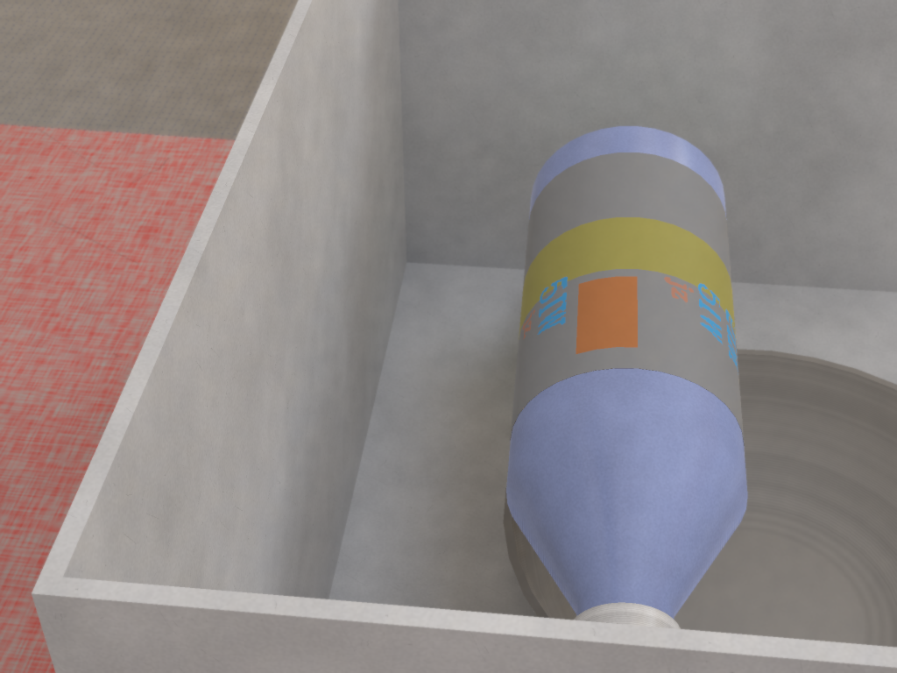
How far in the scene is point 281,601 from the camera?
9.04 inches

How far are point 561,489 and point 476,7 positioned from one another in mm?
279

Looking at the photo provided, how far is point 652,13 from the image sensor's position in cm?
57.6

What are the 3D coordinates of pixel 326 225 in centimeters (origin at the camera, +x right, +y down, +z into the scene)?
(-4.1, -3.7, 45.5)

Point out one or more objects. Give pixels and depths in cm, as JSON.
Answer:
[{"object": "bottle", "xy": [627, 377], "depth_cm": 38.2}]

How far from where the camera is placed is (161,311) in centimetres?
29.1

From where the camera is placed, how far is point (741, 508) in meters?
0.388

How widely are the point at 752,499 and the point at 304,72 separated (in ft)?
0.830

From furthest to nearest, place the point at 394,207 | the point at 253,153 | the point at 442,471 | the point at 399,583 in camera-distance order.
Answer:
the point at 394,207, the point at 442,471, the point at 399,583, the point at 253,153

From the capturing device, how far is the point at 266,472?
38.9cm

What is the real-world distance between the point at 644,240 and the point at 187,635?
23.2cm

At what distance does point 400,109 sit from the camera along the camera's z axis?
0.616 metres

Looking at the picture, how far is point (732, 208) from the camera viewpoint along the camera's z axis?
2.074ft

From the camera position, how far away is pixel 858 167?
61.1 centimetres

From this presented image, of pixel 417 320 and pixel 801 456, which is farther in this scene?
pixel 417 320

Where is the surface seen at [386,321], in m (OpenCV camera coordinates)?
(-0.028, -0.007, 0.615)

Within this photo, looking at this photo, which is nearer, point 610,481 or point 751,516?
point 610,481

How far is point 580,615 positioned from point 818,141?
32.2 centimetres
